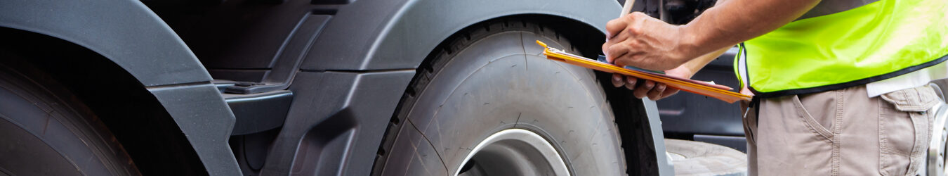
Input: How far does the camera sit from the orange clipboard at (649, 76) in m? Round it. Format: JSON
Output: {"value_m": 1.7}
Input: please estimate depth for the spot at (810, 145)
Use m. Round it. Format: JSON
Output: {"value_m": 1.6}
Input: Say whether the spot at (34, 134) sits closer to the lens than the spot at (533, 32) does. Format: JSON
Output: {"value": true}
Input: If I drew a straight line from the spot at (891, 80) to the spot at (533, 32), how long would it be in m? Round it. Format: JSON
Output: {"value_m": 0.6}
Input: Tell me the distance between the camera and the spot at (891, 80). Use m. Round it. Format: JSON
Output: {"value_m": 1.5}
